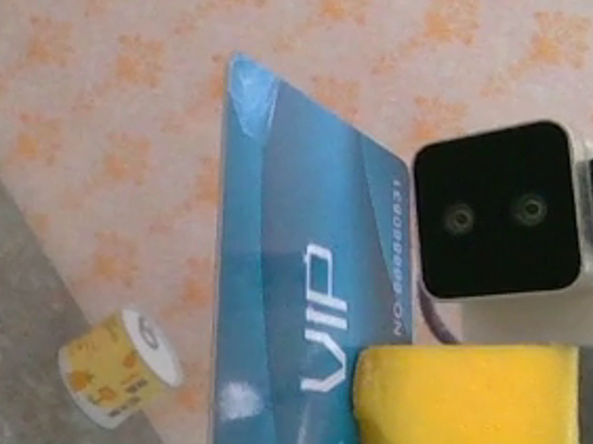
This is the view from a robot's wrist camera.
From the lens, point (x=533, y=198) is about 202 mm away.
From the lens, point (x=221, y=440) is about 98 mm away.
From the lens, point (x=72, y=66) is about 784 mm away.
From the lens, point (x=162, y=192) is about 761 mm away.
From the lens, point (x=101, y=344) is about 602 mm away.
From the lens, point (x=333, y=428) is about 118 mm away.
